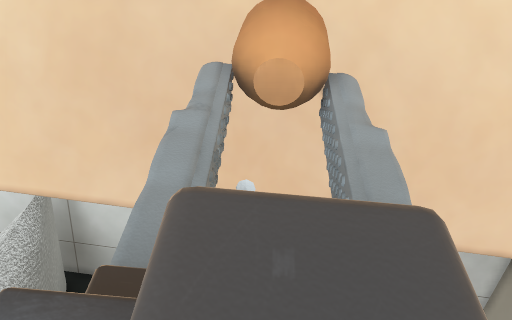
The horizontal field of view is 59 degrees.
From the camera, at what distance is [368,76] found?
28.3 centimetres

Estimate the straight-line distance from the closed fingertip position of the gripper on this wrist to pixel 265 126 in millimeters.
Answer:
141

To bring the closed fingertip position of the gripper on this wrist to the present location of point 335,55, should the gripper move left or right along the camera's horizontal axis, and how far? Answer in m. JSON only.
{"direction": "right", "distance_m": 0.040}

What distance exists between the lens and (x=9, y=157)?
339 millimetres

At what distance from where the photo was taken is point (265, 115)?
303 millimetres

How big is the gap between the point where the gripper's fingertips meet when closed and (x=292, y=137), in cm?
14.5

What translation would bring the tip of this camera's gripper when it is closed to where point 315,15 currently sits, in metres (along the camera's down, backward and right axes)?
(-0.025, 0.005, 0.013)

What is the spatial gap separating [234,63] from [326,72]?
0.102ft

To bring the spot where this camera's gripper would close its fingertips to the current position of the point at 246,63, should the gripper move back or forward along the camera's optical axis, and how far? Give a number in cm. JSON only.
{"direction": "back", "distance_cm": 2.1}

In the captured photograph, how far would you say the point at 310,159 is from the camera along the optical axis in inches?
12.54

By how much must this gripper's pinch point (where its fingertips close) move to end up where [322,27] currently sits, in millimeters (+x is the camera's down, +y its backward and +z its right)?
(-20, 7, 15)

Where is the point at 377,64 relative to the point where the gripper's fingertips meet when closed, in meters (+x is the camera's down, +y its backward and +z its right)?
(-0.032, -0.112, 0.066)

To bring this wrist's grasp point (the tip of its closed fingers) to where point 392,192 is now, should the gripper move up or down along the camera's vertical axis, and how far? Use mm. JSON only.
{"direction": "down", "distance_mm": 33}

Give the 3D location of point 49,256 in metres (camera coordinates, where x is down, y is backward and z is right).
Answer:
(0.255, -1.208, -0.547)

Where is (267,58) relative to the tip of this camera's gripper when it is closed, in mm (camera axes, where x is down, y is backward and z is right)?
(-5, 27, -4)

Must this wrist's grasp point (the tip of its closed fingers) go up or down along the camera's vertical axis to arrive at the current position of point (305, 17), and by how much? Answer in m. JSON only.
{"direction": "up", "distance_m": 0.021}

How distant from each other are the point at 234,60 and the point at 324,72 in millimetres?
30

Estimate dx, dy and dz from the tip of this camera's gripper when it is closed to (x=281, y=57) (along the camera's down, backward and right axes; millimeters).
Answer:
(-5, 28, 0)

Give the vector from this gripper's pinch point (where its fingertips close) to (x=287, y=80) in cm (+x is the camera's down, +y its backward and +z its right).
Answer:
(0.1, 2.4, 0.2)

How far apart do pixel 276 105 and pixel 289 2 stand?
0.132 feet
